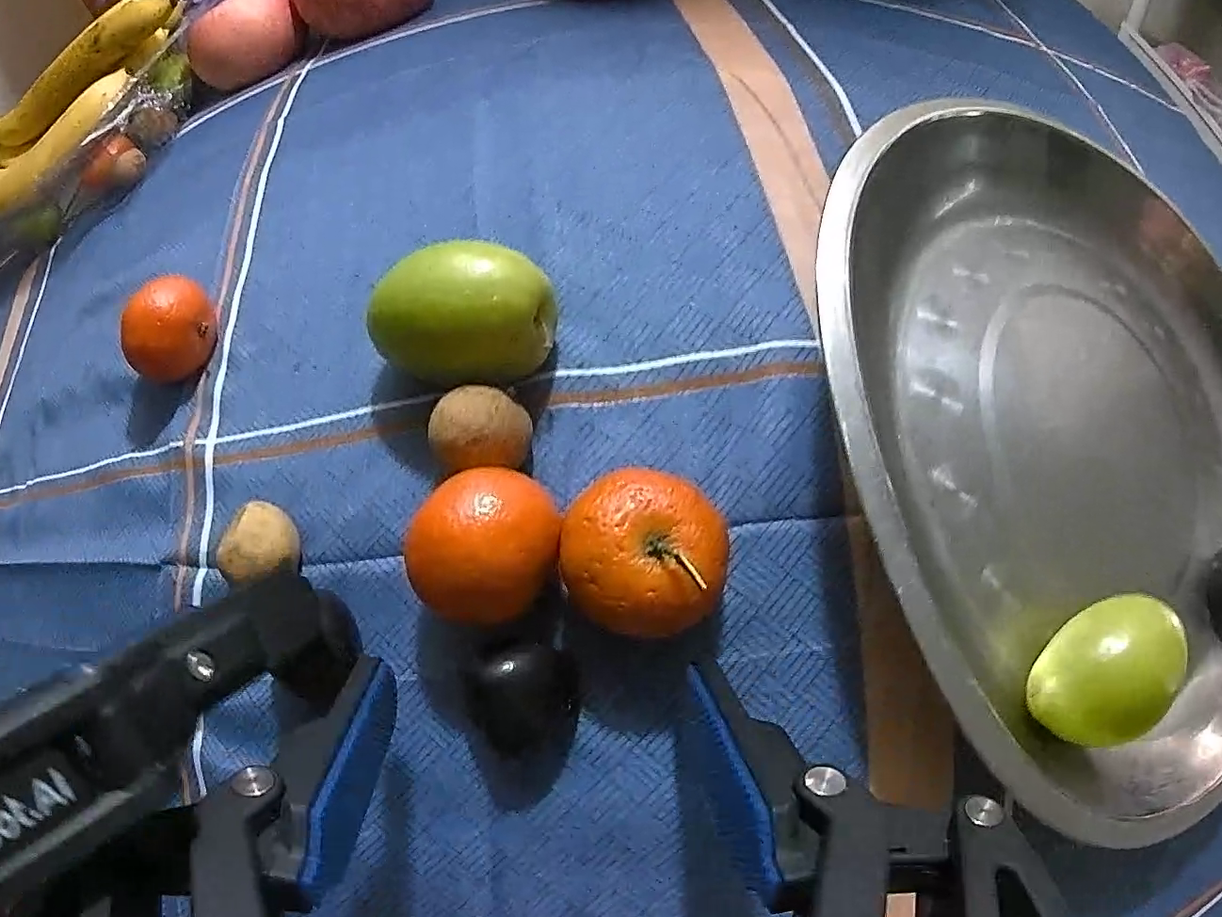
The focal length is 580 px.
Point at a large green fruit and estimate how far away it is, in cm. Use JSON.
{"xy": [464, 309], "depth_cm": 12.8}
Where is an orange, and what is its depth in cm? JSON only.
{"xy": [485, 538], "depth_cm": 11.6}
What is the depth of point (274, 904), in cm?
5.5
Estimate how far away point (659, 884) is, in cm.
11.8
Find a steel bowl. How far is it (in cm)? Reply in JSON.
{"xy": [956, 292], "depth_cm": 13.2}
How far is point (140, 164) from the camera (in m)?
0.231
